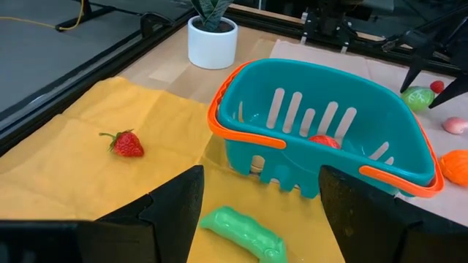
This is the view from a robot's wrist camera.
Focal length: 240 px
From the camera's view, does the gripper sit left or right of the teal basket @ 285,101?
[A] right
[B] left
B
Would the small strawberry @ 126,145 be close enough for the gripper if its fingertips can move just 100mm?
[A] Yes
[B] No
B
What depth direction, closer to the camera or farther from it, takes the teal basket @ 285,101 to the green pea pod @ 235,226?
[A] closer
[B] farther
A
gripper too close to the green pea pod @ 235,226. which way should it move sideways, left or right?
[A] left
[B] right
B
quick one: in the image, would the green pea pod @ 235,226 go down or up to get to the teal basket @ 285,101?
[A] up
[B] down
A
